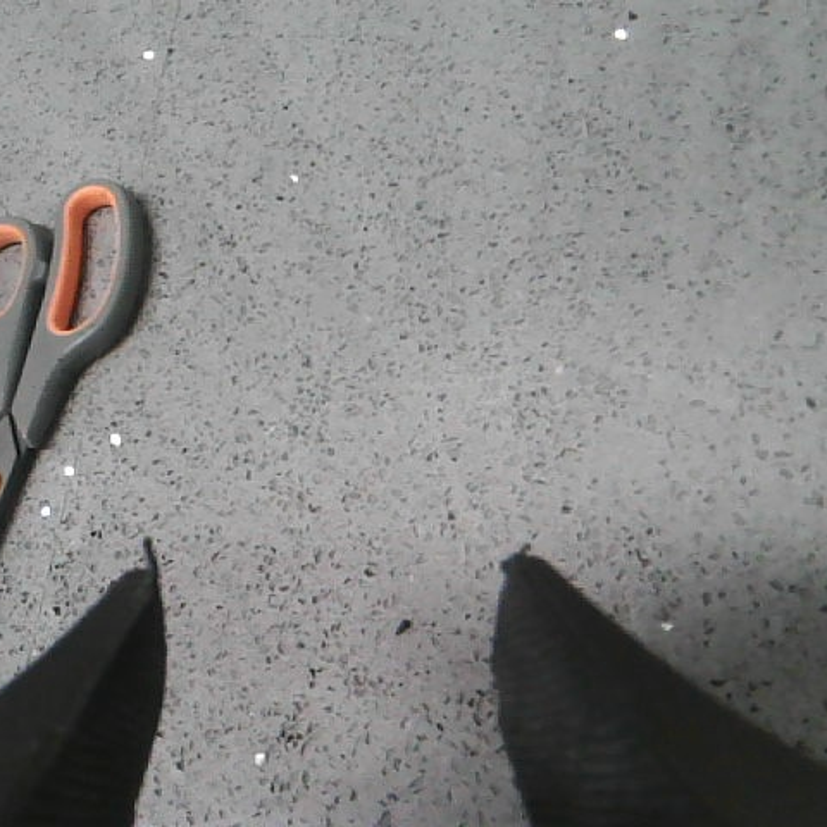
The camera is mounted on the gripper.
Please estimate the fingertips' distance from the scissors.
a: 8 inches
b: 2 inches
c: 18 inches
d: 4 inches
a
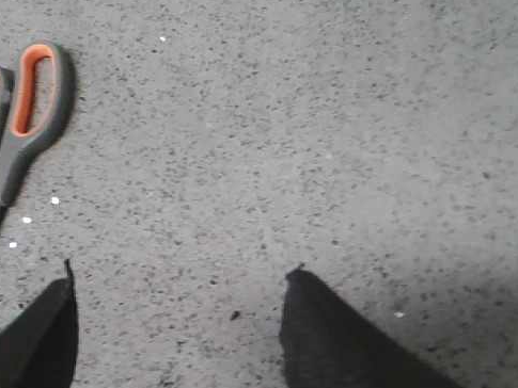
Please estimate the fingertips' distance from the scissors.
a: 8 inches
b: 13 inches
c: 31 inches
d: 20 inches
a
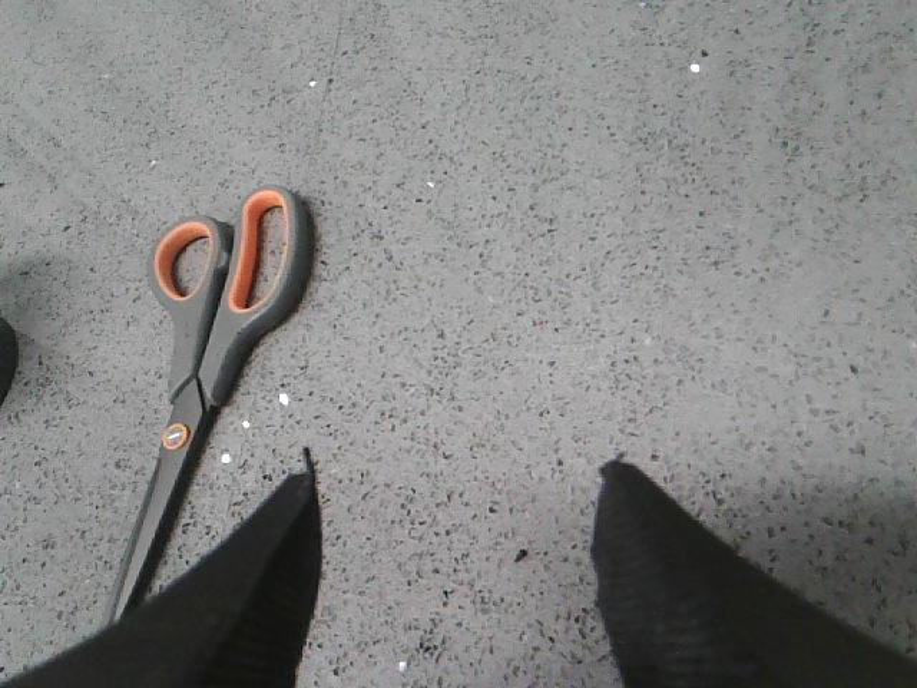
Please estimate the fingertips' distance from the scissors.
a: 8 inches
b: 13 inches
a
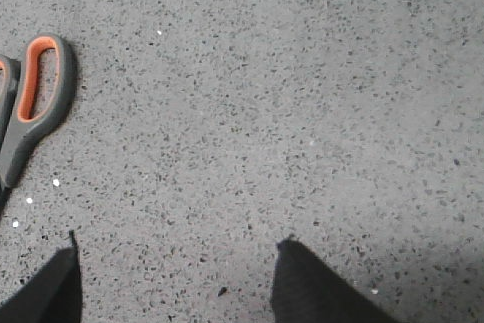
Please estimate the fingertips' distance from the scissors.
a: 8 inches
b: 13 inches
a
